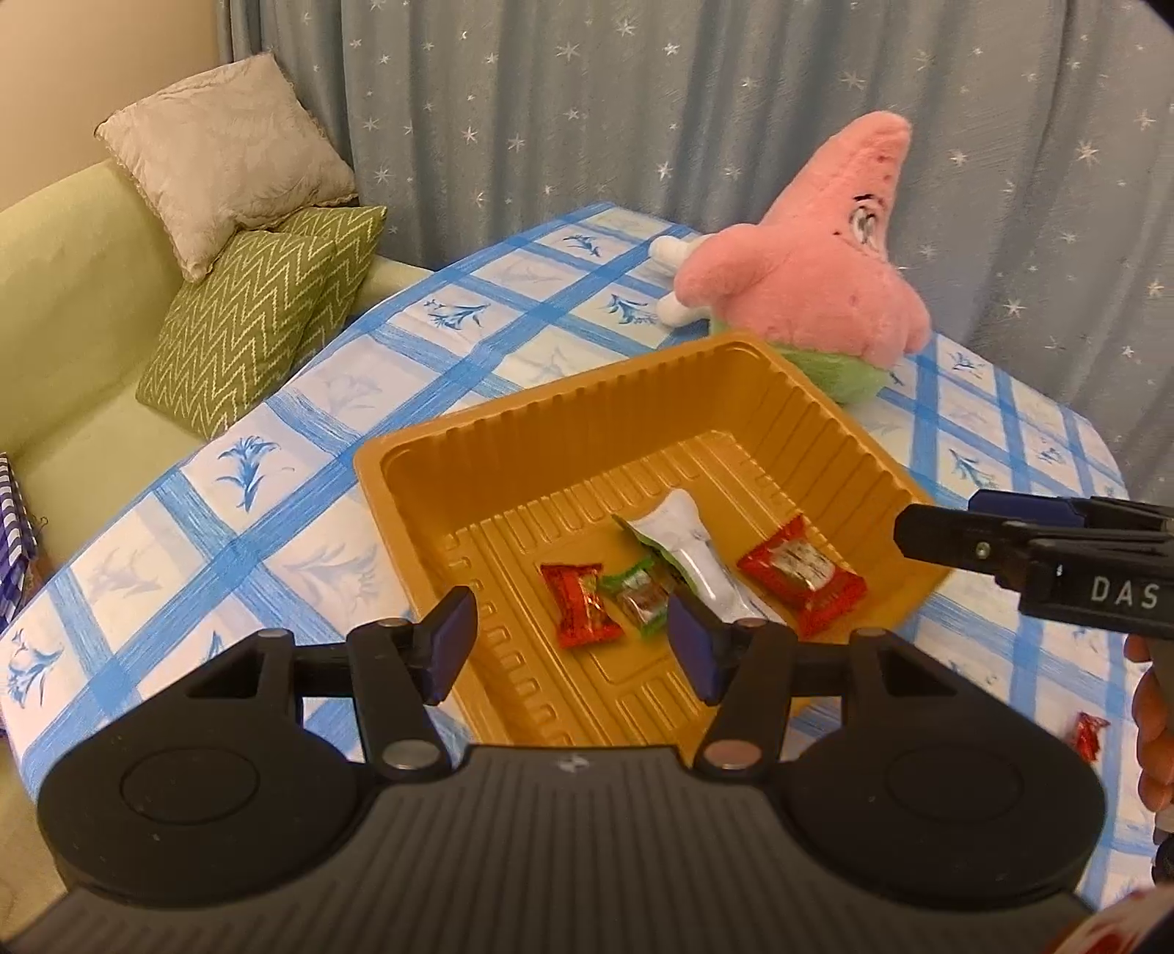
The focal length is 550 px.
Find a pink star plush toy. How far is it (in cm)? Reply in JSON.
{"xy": [808, 279], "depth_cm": 33.5}
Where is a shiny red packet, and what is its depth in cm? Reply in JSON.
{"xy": [585, 621], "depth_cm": 26.7}
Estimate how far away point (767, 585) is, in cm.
29.0
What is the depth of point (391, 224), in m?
1.019
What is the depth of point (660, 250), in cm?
54.3
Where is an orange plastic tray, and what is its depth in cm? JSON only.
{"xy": [483, 494], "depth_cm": 31.1}
